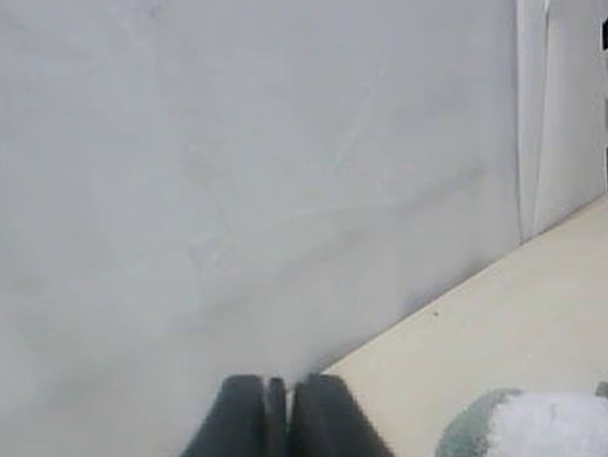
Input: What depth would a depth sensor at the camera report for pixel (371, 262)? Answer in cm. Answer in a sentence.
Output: In this image, the depth of pixel (371, 262) is roughly 98.9 centimetres.
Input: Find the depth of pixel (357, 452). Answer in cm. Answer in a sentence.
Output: Measured from the camera, pixel (357, 452) is 9.4 centimetres away.
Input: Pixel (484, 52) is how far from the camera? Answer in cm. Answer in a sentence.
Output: The distance between the lens and pixel (484, 52) is 106.9 centimetres.
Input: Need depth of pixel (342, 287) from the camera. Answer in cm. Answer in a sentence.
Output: Pixel (342, 287) sits 96.5 centimetres from the camera.
